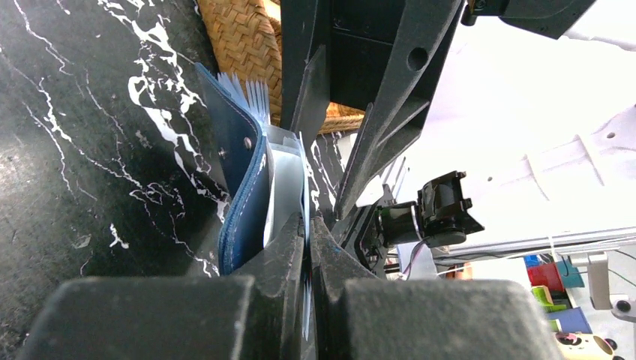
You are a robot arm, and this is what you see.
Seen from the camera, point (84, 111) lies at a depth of 7 in.
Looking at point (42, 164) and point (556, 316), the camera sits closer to point (42, 164).
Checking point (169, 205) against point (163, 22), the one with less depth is point (169, 205).
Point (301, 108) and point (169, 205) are 5 in apart.
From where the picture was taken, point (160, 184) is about 8 in away.
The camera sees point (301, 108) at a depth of 6 in.
